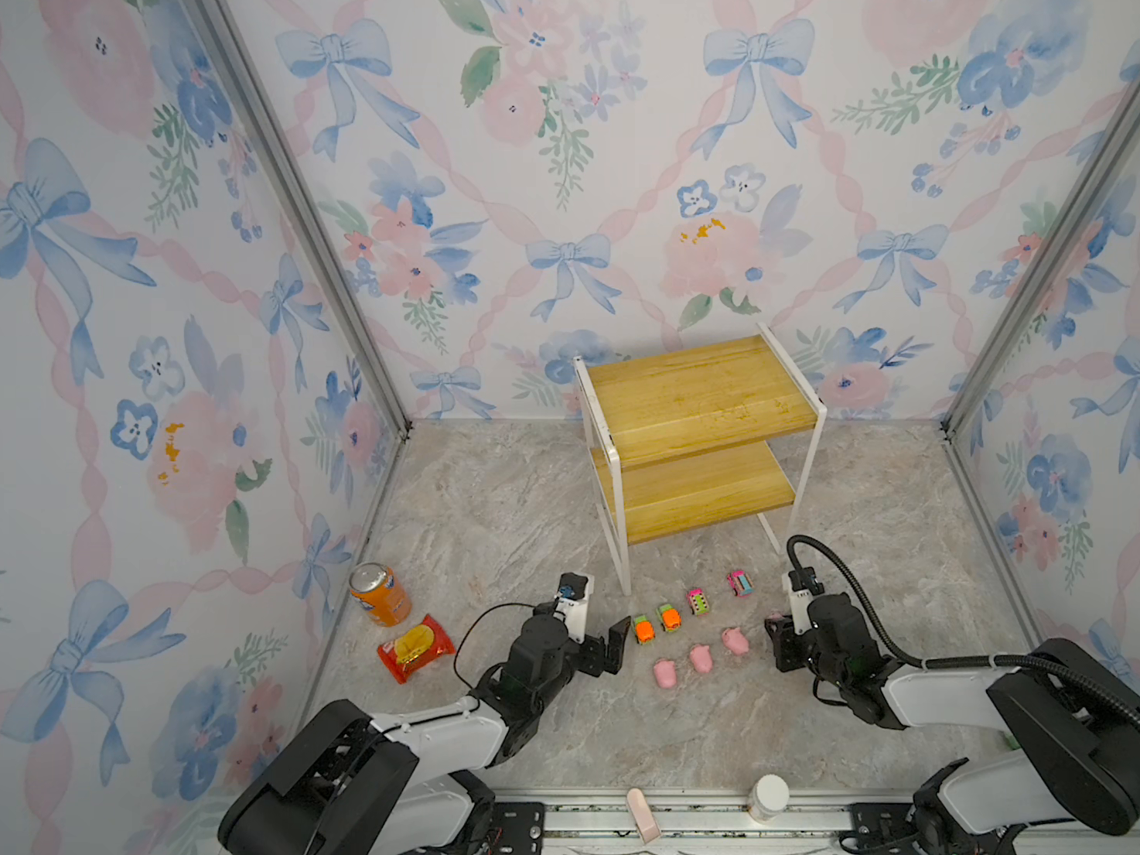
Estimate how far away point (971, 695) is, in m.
0.542
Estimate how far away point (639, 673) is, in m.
0.892
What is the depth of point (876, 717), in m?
0.676
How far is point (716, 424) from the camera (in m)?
0.766
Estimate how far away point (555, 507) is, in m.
1.093
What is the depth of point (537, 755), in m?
0.821
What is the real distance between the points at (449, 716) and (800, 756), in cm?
50.6
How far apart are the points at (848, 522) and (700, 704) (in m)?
0.443
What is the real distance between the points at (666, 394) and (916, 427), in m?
0.688
